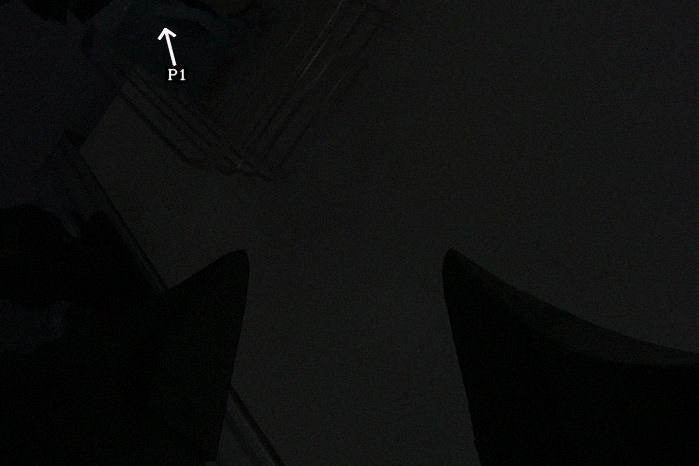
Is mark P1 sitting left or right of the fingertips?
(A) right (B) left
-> B
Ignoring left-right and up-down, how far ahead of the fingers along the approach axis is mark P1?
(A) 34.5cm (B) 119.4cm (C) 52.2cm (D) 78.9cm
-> A
